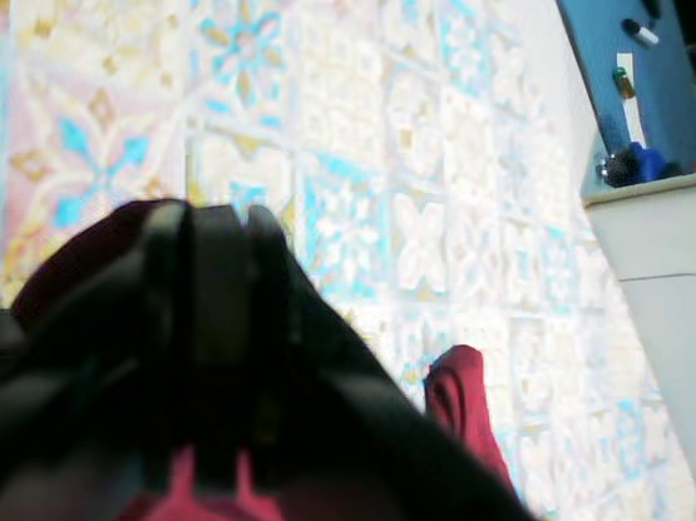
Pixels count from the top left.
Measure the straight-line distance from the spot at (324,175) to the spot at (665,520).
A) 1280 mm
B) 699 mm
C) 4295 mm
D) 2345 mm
B)

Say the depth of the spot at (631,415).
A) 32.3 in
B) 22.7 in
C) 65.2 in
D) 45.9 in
A)

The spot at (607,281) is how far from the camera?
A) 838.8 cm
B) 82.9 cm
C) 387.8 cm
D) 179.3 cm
B)

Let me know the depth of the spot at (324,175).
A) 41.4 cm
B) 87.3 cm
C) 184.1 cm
A)

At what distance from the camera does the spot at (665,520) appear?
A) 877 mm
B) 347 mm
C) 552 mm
A)

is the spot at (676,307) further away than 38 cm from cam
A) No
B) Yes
B)

